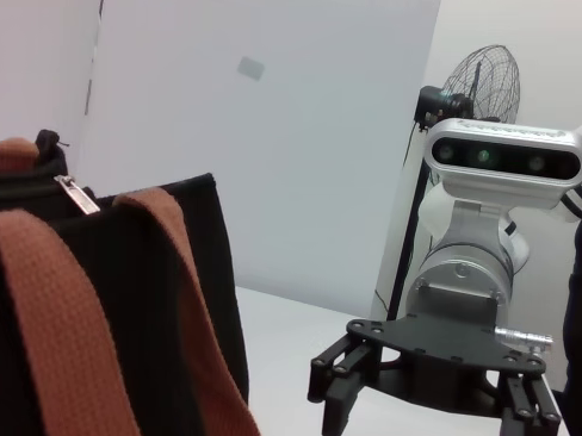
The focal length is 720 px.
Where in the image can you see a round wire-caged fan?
(477, 86)

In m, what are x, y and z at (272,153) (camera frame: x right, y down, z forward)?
(-0.023, -0.080, 0.895)

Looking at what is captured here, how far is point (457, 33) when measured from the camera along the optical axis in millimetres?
2150

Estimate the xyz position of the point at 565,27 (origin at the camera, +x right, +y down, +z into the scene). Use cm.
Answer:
(77.9, -54.1, 209.5)

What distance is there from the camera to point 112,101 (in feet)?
3.03

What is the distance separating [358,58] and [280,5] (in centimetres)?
11.2

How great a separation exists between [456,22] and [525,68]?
0.791ft

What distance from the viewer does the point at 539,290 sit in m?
2.34

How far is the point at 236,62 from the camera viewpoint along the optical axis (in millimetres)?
886

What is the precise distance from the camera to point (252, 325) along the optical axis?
0.75 m

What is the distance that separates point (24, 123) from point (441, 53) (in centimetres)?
158.3

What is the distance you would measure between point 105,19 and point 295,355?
493 millimetres

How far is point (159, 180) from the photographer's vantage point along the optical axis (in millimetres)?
930

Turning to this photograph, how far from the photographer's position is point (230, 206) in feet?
3.01

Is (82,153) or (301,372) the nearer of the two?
(301,372)

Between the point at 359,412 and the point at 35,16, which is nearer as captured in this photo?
the point at 359,412

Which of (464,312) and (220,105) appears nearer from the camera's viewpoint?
(464,312)

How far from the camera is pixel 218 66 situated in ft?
2.92
